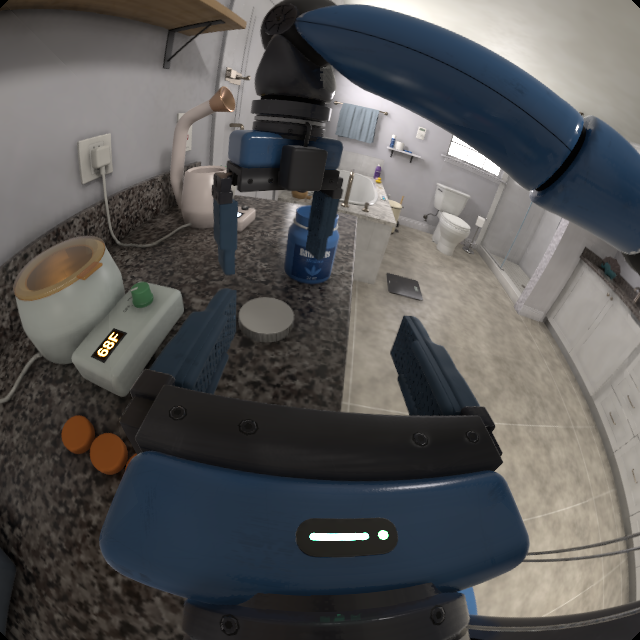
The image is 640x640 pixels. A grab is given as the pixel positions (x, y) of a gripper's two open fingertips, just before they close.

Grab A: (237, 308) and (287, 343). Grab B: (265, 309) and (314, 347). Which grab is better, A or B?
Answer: A

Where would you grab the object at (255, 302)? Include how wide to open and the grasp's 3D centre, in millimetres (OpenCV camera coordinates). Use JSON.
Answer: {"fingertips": [[231, 319], [300, 322]], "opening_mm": 90, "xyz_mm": [-69, 2, 342]}

